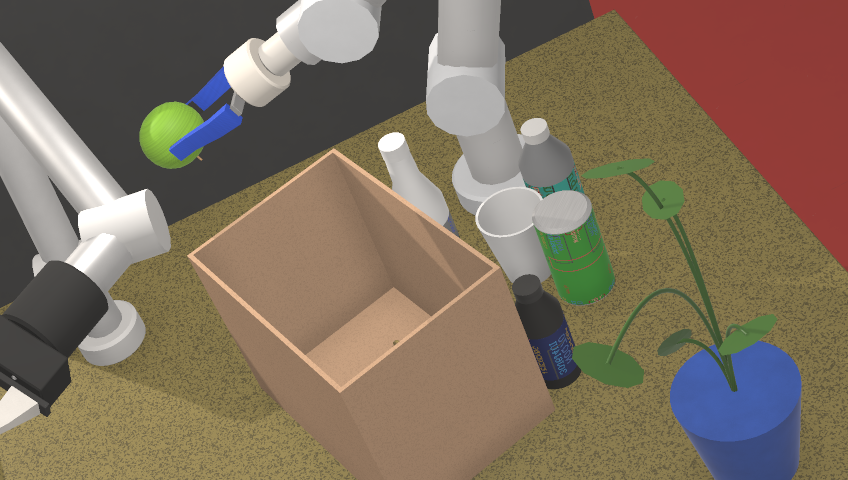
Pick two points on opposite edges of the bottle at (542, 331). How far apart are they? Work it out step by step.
Physical size ≈ 4.3 cm
Endpoints: (528, 337), (566, 322)
Size in the image = √((566 - 528)² + (337 - 322)²) = 41 px
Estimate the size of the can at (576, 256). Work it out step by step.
Physical size ≈ 13.3 cm
Endpoints: (555, 192), (592, 303)
Size in the image = √((592 - 555)² + (303 - 192)²) = 117 px
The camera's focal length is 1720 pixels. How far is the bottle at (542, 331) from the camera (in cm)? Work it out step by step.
Distance from the camera = focal length × physical size / size in the image = 1720 × 4.3 / 41 = 180.4 cm
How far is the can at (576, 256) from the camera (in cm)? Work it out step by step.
Distance from the camera = focal length × physical size / size in the image = 1720 × 13.3 / 117 = 195.5 cm
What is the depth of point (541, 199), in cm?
190.6
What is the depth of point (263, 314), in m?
1.911
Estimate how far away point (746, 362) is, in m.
1.630
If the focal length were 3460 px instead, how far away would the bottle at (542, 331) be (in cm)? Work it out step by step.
Distance from the camera = focal length × physical size / size in the image = 3460 × 4.3 / 41 = 362.9 cm
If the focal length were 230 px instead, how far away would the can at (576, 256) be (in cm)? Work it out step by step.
Distance from the camera = focal length × physical size / size in the image = 230 × 13.3 / 117 = 26.1 cm
